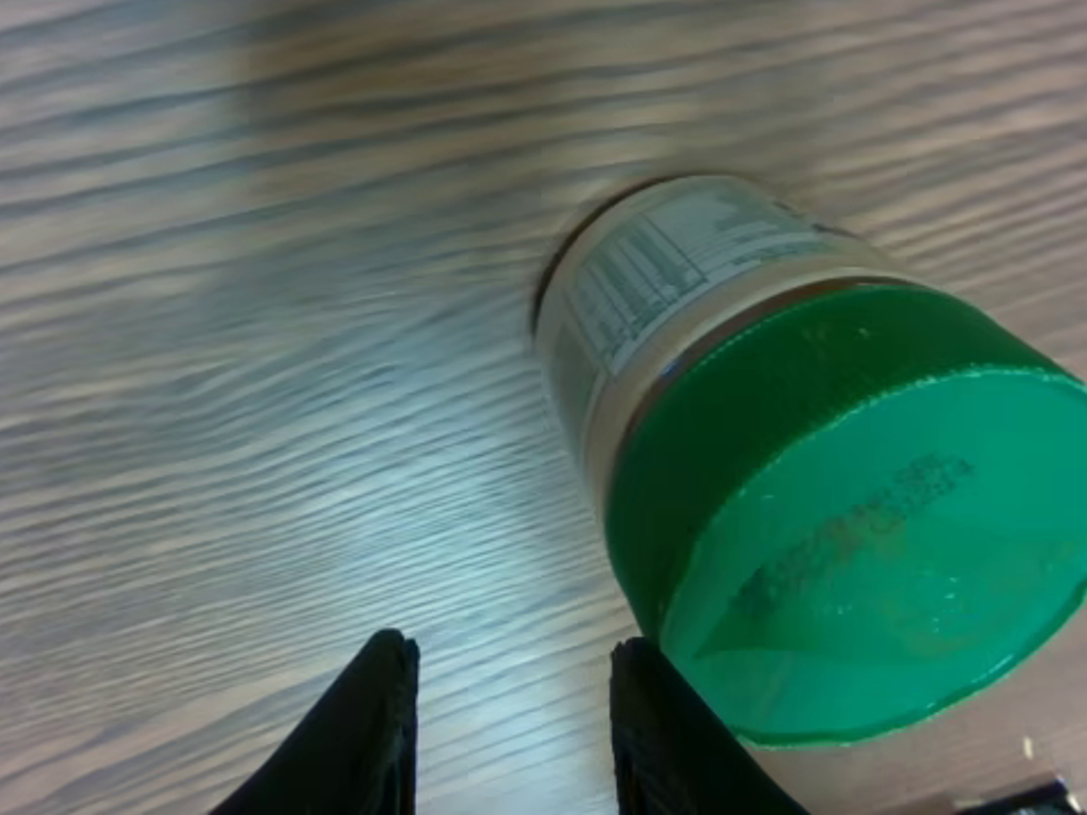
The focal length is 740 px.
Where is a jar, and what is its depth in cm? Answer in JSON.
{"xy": [857, 471], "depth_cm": 8.8}
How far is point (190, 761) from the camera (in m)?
0.210
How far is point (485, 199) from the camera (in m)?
0.144
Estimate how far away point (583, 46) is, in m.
0.134
